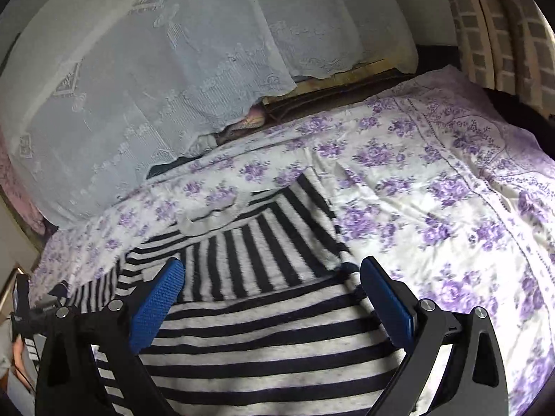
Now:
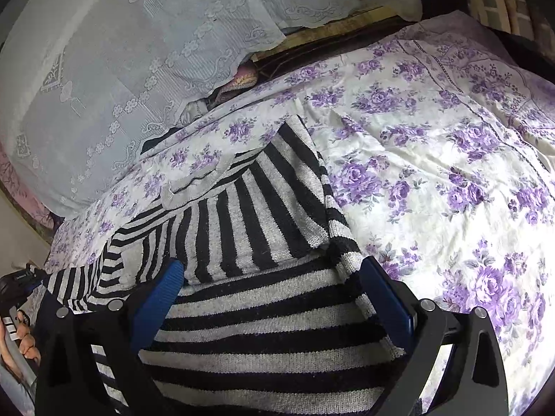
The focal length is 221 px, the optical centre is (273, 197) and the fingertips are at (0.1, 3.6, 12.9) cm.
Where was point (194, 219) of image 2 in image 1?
[221, 246]
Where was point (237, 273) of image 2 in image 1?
[270, 290]
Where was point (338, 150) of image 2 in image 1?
[342, 197]
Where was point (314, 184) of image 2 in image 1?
[327, 225]
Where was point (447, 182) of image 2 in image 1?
[423, 224]
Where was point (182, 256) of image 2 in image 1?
[214, 276]
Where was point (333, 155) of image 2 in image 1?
[339, 202]
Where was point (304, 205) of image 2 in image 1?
[320, 240]
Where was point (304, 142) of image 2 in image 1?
[318, 191]
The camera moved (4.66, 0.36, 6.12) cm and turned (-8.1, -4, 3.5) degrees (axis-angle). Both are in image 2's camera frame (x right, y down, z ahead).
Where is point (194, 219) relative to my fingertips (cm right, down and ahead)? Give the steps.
Match in image 1: (221, 246)
Lens distortion: small
With the camera's turn undone = (221, 246) rotated by (8.1, 4, -3.5) degrees = (240, 216)
Disparity in x = 240 - 194 = 46 px
Pixels from centre = 240 - 273 = -33 px
Depth = (focal length * move right - pixels from centre * move ahead) / disparity = (221 * 4.66 - (-33) * 6.12) / 46 = (1029.86 - (-201.96)) / 46 = 1231.82 / 46 = 26.8 cm
Right of the camera ~ -10.0 cm
Down from the camera ~ 2.7 cm
Offset = (right, down, depth) - fingertips = (-10.0, 2.7, 26.8) - (0.1, 3.6, 12.9) = (-10.1, -0.9, 13.9) cm
Between the fingers? no
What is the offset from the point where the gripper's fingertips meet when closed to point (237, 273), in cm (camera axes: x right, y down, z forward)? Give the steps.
Match in image 1: (270, 290)
Lens distortion: small
With the camera's turn undone = (270, 290) rotated by (8.1, 4, -3.5) degrees = (290, 255)
Disparity in x = 290 - 237 = 53 px
Pixels from centre = 290 - 273 = 17 px
Depth = (focal length * move right - pixels from centre * move ahead) / disparity = (221 * 4.66 - 17 * 6.12) / 53 = (1029.86 - 104.04) / 53 = 925.82 / 53 = 17.5 cm
Right of the camera ~ -2.9 cm
Down from the camera ~ 6.4 cm
Offset = (right, down, depth) - fingertips = (-2.9, 6.4, 17.5) - (0.1, 3.6, 12.9) = (-3.0, 2.8, 4.6) cm
Between the fingers? no
